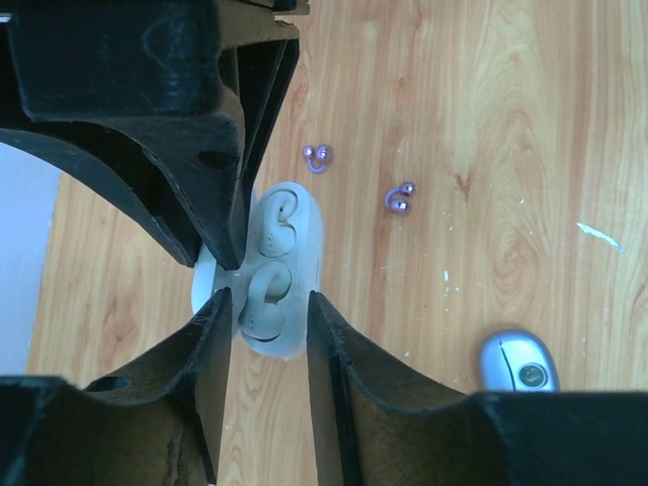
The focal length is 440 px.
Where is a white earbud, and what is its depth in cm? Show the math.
Position in the image: (281, 205)
Edges: (276, 256), (279, 191)
Size in pixels = sqrt((279 - 276)^2 + (256 - 191)^2) = 65 px
Real size ≈ 2.6 cm
Depth = focal length * real size / size in pixels = 440 * 2.6 / 65 = 17.6 cm
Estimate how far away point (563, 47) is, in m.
0.337
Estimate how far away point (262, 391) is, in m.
0.405
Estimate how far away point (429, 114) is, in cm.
37.6
